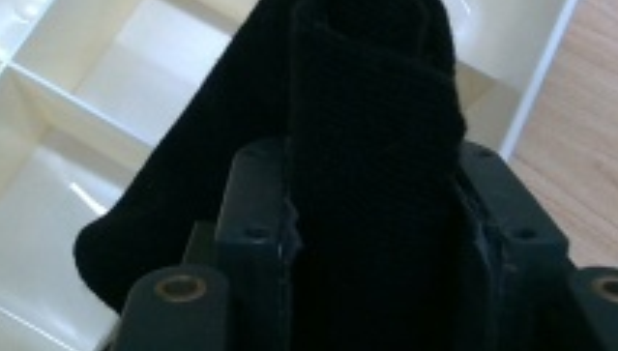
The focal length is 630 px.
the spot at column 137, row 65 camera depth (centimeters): 21.0
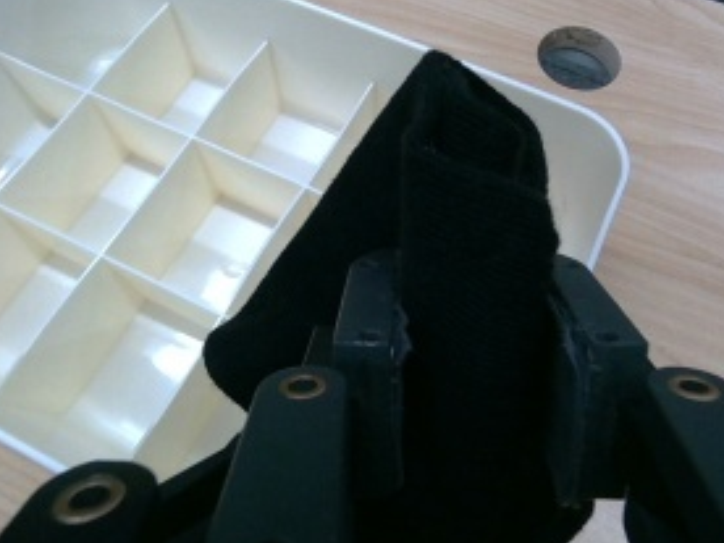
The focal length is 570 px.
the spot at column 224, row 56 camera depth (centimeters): 30.5
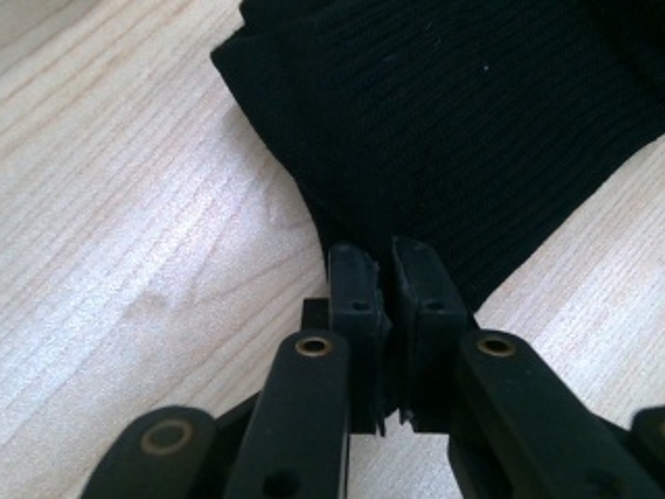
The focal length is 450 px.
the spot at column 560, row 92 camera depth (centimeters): 11.1
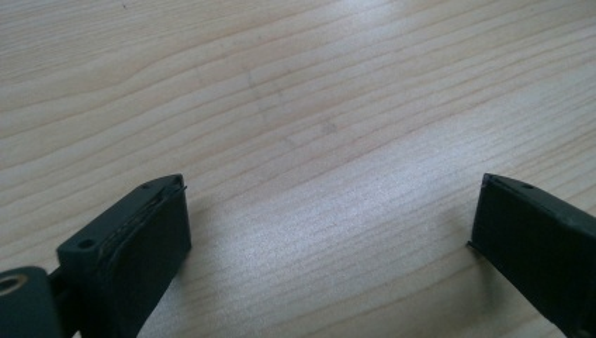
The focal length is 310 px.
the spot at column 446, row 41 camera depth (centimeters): 13.2
